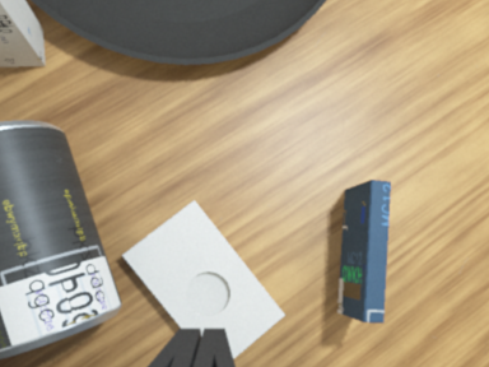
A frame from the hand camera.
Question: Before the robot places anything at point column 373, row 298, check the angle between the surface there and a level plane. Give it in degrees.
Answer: 0

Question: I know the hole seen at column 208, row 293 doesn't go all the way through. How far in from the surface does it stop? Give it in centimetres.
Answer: 0.5

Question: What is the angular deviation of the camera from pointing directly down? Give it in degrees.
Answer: 11

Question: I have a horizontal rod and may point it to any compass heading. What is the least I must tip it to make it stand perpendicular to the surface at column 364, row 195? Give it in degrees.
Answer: 1

